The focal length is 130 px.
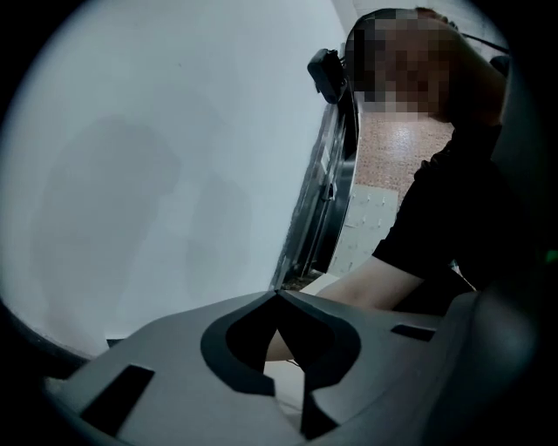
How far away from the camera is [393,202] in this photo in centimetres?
182.5

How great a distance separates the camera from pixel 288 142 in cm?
47.7

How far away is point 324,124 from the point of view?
679 millimetres

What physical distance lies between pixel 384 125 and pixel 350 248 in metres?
2.837

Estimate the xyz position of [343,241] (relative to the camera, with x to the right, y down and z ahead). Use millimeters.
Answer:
(1146, 384, 2089)

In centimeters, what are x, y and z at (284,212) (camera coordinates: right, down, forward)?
(3.4, -3.2, 57.5)

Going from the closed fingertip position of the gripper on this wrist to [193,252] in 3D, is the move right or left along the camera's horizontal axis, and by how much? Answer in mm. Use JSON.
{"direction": "left", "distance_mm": 197}

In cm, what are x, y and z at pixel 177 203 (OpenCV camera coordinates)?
(-19.5, -3.1, 22.2)

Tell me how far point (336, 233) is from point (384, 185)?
1.316 meters

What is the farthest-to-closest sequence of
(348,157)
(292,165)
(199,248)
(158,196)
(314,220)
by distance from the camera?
(348,157) > (314,220) > (292,165) > (199,248) > (158,196)

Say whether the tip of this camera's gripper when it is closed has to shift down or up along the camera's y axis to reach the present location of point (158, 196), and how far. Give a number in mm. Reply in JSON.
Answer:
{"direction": "up", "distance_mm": 95}

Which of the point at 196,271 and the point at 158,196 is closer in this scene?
the point at 158,196

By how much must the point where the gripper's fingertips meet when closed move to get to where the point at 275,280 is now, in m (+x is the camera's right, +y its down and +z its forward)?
(-0.012, 0.261, 0.523)

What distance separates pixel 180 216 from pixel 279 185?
354mm

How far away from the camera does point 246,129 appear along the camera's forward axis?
1.027 ft

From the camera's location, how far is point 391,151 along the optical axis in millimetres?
1981

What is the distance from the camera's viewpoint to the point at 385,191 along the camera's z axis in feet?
6.278

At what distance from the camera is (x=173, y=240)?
22.6cm

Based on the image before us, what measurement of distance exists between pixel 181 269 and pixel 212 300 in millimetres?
160

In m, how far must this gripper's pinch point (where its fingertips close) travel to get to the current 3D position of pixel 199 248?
0.254

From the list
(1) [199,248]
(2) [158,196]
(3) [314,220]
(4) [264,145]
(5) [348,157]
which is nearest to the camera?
(2) [158,196]

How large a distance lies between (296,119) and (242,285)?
0.701 metres

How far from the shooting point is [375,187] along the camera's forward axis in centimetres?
199.9

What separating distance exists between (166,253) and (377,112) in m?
4.198

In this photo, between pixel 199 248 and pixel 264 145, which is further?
pixel 264 145

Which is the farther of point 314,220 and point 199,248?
point 314,220

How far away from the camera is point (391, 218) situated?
5.939 feet
